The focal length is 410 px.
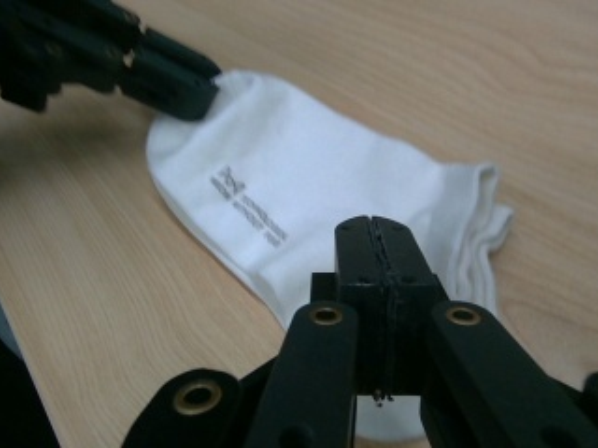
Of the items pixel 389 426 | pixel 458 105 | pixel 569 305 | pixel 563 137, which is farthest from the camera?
pixel 458 105

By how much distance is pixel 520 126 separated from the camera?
167 mm

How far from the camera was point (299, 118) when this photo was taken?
0.186 meters

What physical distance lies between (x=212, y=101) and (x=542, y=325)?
0.169 meters

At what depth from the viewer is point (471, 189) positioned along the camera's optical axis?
0.430 ft

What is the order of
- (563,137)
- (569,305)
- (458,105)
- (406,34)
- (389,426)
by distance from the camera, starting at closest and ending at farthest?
(389,426) < (569,305) < (563,137) < (458,105) < (406,34)

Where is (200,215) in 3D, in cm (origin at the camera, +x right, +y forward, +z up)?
(-4.1, 17.6, 0.4)

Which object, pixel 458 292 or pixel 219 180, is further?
pixel 219 180

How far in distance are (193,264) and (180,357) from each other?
38mm

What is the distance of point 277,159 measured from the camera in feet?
0.590

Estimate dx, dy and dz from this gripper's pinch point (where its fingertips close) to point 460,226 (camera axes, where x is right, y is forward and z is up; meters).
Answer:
(0.032, 0.013, 0.006)

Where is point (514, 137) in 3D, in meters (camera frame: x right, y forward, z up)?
(0.092, 0.165, 0.037)

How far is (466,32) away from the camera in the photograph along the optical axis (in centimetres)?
21.2

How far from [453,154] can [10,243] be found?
207mm

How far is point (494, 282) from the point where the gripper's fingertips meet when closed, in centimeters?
5.0

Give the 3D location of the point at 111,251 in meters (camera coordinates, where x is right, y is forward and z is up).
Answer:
(-0.081, 0.183, -0.012)

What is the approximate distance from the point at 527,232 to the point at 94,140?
0.221 m

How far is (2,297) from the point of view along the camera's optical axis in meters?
0.183

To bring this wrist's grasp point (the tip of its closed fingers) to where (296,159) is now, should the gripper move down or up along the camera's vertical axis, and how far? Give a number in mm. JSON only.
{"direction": "up", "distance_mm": 34}

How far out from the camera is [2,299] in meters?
0.182

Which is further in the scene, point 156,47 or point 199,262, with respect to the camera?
point 156,47

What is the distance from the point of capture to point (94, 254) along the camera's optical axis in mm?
184

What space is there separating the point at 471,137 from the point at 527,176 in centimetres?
3.0

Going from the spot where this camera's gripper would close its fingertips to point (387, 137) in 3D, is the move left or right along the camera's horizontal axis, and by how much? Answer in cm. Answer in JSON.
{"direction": "right", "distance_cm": 1.9}

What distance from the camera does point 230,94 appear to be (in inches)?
7.84

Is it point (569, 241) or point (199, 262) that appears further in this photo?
point (199, 262)

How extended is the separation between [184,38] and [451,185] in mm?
219
